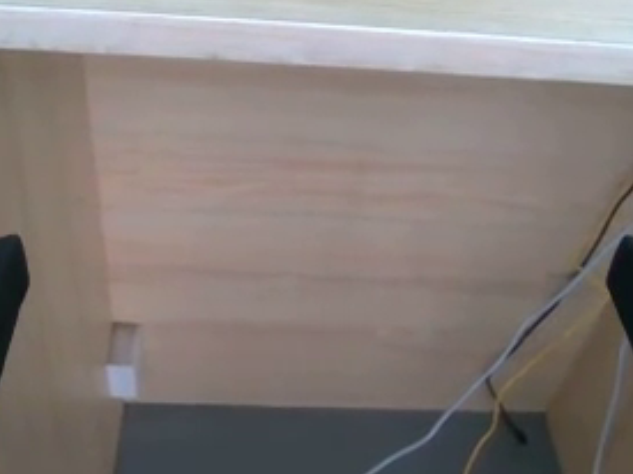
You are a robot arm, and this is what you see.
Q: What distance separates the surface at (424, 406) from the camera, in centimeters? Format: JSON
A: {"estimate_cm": 137.0}
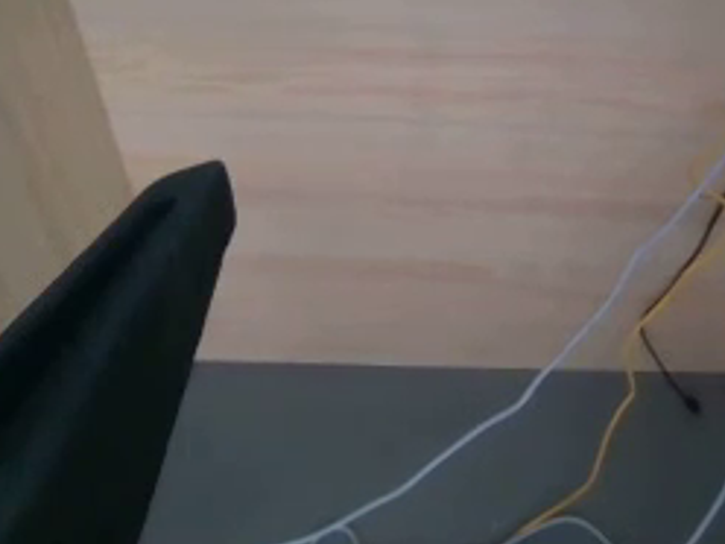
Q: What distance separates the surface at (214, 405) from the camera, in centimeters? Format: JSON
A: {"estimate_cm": 137.9}
